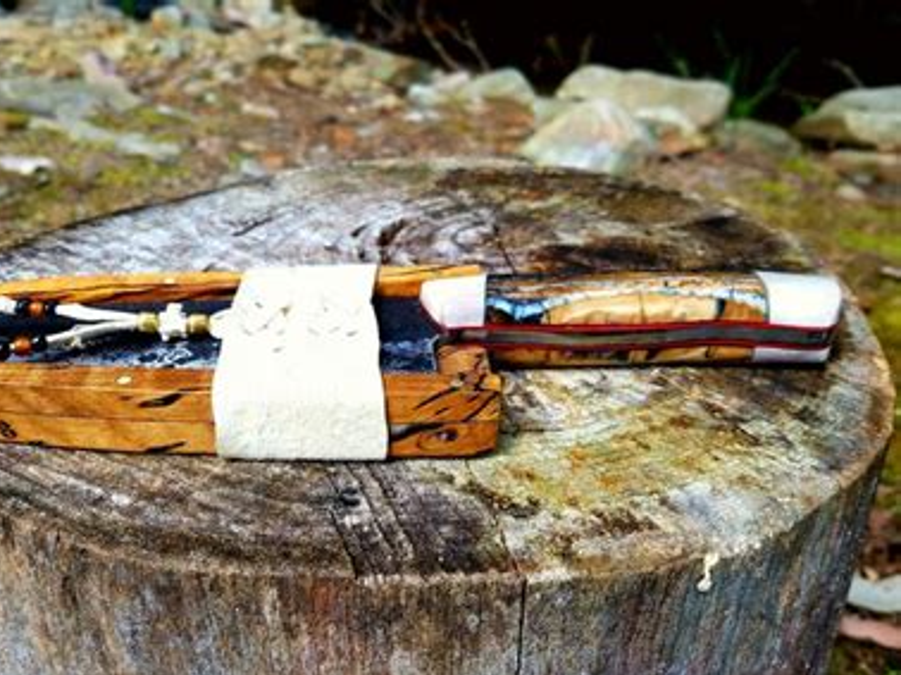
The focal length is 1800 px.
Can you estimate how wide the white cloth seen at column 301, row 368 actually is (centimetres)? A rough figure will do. 5cm
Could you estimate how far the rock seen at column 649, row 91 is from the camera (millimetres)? 1395mm
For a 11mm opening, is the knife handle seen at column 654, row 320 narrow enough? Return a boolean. false
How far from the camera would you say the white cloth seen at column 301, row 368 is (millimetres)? 515mm
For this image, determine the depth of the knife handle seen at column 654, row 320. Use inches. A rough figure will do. 21in
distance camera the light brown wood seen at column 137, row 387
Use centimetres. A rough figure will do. 51cm
